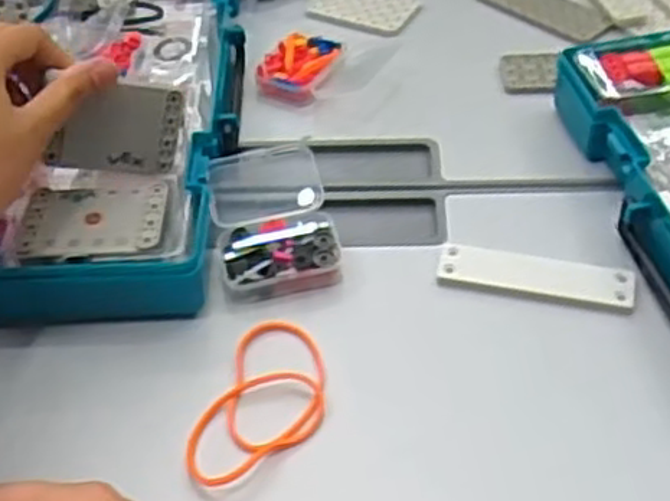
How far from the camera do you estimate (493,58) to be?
0.63 metres

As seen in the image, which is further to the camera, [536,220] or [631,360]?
[536,220]

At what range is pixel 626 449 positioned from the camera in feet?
1.37

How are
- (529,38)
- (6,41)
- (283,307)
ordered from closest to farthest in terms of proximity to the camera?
(6,41) → (283,307) → (529,38)

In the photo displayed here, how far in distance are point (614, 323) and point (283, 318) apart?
0.17 meters

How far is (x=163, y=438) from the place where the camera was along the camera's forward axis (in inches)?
17.14

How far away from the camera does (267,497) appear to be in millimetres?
415

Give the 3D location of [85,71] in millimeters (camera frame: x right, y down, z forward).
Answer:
(-127, -91, 464)

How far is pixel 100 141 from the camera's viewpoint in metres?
0.49

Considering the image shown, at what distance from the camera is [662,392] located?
1.438 ft

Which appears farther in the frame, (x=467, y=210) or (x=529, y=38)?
(x=529, y=38)

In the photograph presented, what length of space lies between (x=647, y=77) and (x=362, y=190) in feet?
0.60

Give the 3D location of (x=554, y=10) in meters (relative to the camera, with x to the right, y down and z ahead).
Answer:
(0.159, -0.174, 0.670)

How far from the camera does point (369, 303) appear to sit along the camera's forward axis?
487mm

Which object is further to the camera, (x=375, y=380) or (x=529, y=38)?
(x=529, y=38)

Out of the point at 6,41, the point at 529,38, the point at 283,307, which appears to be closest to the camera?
the point at 6,41

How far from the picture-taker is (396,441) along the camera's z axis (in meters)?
0.43

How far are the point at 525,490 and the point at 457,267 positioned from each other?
129 millimetres

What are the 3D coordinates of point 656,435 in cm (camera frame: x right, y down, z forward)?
(14.5, 8.4, 42.2)

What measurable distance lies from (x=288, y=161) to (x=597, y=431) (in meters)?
0.23

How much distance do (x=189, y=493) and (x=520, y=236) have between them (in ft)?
0.76

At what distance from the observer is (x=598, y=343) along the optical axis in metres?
0.46

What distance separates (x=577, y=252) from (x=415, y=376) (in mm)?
129
